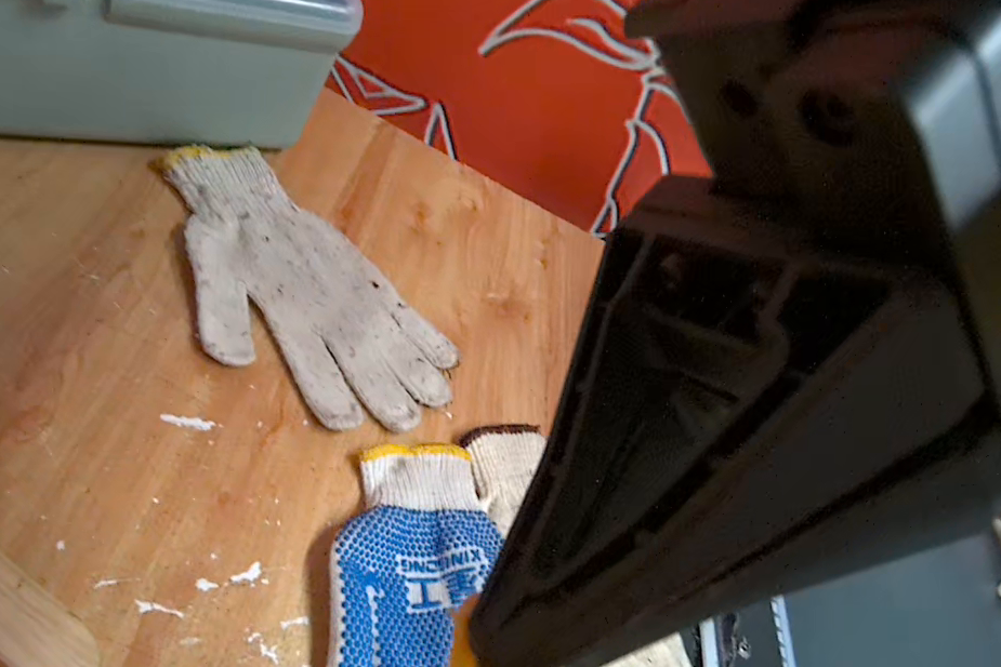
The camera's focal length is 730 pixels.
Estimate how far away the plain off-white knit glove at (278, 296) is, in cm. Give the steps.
Actual size ≈ 20.0 cm
Edges: (187, 205), (410, 428)
Size in pixels = √((410 - 187)² + (428 - 205)²) = 315 px
Distance from the camera = focal length · actual size / size in pixels = 730 · 20.0 / 315 = 46.3 cm
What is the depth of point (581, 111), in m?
0.69
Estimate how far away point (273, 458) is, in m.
0.41
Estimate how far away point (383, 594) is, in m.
0.39
